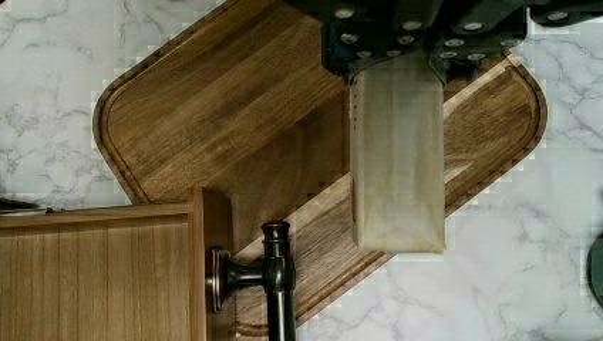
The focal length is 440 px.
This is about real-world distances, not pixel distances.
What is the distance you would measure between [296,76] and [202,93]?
99 millimetres

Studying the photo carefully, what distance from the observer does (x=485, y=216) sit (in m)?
0.440

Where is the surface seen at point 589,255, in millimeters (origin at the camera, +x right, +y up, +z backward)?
(275, -87, -430)

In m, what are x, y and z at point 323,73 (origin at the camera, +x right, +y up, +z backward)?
(0.016, 0.096, -0.453)

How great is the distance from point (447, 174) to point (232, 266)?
224 millimetres

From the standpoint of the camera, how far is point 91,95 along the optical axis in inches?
18.67

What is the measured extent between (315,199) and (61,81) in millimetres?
306

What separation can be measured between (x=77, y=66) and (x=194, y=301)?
306mm

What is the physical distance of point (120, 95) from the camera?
18.24 inches

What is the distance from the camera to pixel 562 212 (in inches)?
17.24

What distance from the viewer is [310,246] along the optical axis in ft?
1.408

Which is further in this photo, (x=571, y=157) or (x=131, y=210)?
(x=571, y=157)

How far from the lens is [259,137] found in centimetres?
44.7

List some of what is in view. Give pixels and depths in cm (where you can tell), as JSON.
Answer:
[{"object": "butter", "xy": [396, 164]}, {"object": "board", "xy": [214, 112], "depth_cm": 45.3}]

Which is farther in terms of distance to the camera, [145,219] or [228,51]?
[228,51]

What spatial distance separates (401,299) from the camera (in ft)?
1.409

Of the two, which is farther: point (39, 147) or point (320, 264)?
point (39, 147)

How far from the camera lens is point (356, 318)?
0.427 meters
